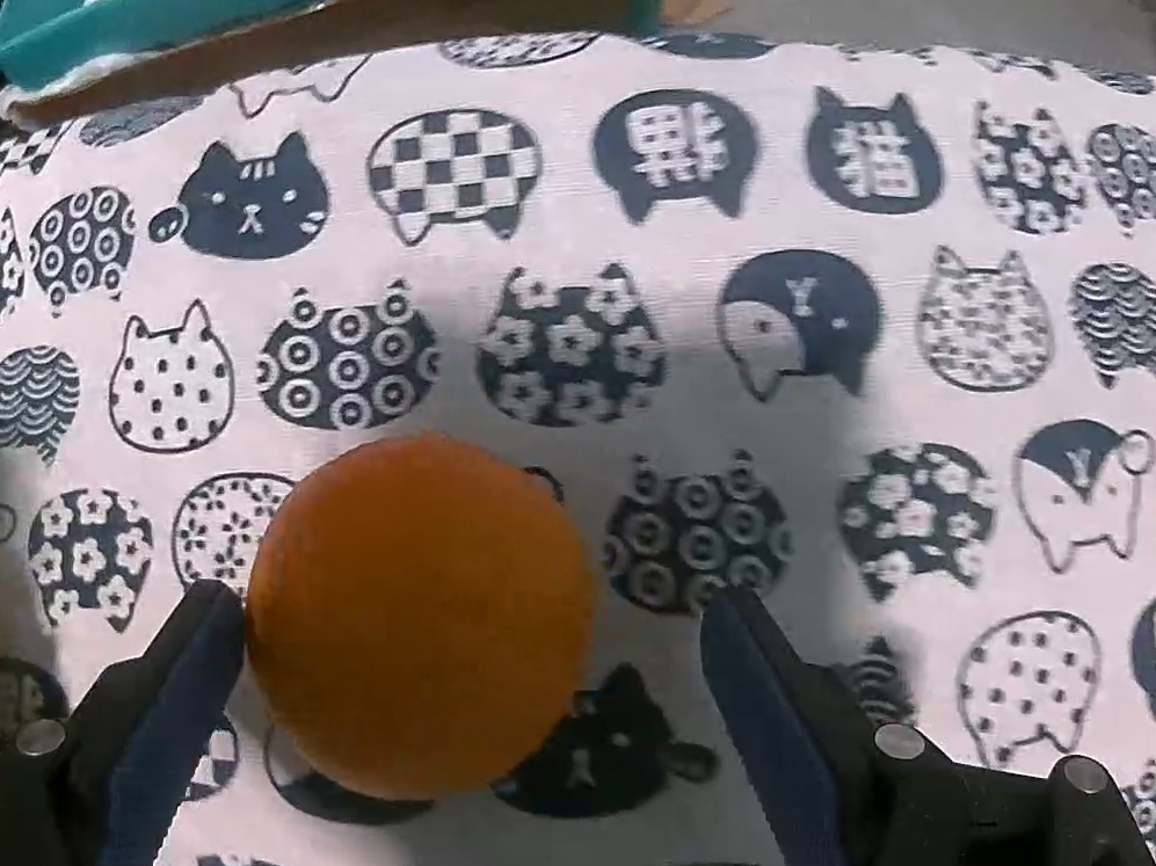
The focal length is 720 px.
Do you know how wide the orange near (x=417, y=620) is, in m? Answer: 0.060 metres
